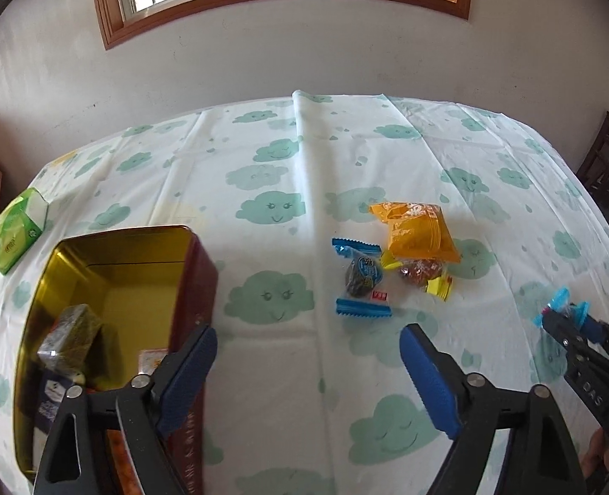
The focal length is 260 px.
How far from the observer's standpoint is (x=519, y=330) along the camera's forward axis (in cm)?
15.5

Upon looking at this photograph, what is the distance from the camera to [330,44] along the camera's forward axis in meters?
0.790

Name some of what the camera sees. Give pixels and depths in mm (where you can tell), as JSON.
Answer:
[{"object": "blue-wrapped candy", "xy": [362, 278], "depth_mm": 172}, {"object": "orange packet", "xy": [417, 231], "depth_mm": 175}, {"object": "open gold-lined toffee tin", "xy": [120, 235], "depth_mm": 173}, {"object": "green tissue pack", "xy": [16, 231]}, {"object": "yellow-wrapped sweet", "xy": [421, 271], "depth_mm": 173}]

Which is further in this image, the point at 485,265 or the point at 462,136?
the point at 462,136

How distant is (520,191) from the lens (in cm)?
25.5

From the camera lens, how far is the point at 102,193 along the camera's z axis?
0.288 meters

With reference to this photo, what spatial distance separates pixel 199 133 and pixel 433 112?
39.1cm

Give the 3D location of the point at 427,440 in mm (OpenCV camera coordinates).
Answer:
(79, 123, 120)

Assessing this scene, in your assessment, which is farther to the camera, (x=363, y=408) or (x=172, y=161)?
(x=172, y=161)

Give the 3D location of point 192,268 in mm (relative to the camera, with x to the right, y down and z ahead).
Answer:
(-71, 13, 154)

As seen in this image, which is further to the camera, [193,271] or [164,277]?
[164,277]

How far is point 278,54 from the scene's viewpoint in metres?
0.817

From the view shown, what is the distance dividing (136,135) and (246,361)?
1.482 ft

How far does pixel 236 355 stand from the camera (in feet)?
0.538

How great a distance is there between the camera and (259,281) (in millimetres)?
198

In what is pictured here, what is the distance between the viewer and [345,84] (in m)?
0.925

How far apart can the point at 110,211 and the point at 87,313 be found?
6.16 inches
